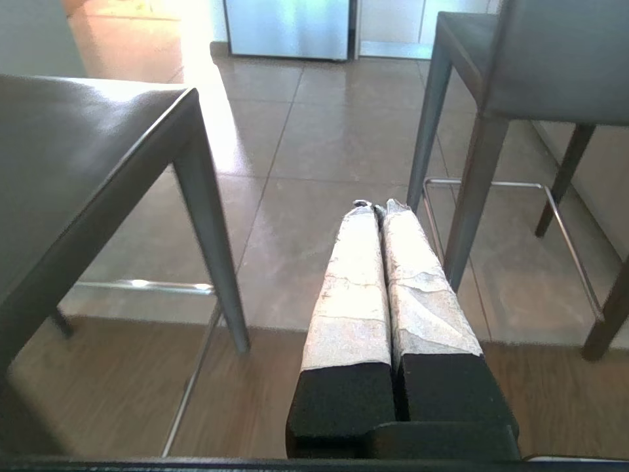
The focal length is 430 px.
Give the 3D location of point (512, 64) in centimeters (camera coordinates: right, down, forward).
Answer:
(24.6, -21.3, 51.9)

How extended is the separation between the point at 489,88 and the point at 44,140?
0.510 metres

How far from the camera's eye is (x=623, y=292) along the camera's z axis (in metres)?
0.747

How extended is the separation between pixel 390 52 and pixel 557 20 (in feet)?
6.191

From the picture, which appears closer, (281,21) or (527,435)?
(527,435)

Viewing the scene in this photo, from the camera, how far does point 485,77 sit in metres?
0.551

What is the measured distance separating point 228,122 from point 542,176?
1.166 metres

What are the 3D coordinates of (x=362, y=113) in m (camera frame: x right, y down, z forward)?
(0.200, -0.504, 1.761)

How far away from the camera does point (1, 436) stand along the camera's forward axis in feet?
0.921

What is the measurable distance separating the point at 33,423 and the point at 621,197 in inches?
48.68

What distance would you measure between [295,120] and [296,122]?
0.025 metres

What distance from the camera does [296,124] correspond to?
5.502 feet

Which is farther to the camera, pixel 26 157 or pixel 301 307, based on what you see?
pixel 301 307

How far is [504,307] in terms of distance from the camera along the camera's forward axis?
3.213 feet

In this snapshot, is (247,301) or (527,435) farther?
(247,301)

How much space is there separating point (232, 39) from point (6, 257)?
2.155 meters

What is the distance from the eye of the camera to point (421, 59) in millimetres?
2236

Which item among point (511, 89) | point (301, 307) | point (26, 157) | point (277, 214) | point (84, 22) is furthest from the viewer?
point (84, 22)

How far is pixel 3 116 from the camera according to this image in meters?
0.457

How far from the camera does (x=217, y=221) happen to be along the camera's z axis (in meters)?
0.643

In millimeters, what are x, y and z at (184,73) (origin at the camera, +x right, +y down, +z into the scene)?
(-609, -763, 2067)

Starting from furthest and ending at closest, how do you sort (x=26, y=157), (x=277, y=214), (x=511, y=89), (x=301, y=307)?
1. (x=277, y=214)
2. (x=301, y=307)
3. (x=511, y=89)
4. (x=26, y=157)

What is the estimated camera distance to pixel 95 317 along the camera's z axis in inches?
38.36
